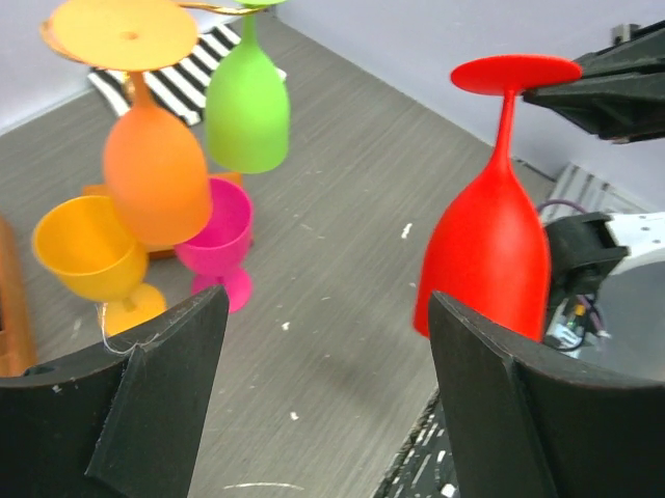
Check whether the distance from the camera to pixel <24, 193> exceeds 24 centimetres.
Yep
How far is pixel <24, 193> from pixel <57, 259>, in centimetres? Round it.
The distance is about 27 centimetres.
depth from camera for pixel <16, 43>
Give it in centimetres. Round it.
Depth: 57 centimetres.
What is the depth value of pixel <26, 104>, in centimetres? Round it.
The depth is 62 centimetres.
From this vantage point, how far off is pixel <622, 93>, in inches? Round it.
It's roughly 9 inches from the lens.
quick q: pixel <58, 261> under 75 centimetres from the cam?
Yep
